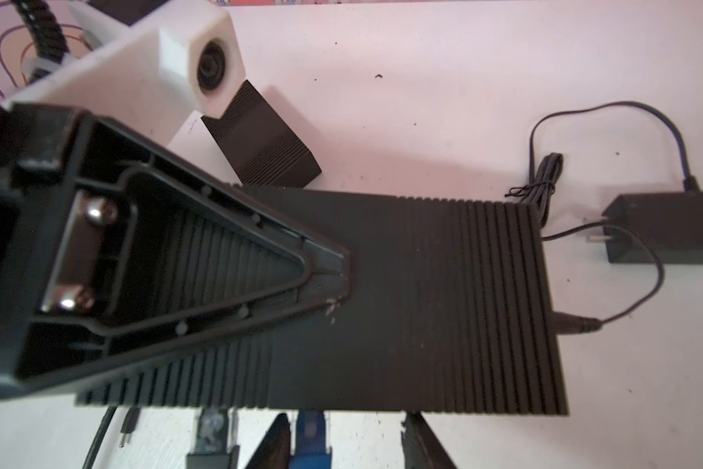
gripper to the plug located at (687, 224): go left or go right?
Right
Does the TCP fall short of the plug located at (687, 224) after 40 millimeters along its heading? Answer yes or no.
Yes
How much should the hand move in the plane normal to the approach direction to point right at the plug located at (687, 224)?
191 millimeters right, then 31 millimeters up
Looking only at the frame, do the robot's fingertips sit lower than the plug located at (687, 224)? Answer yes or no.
Yes
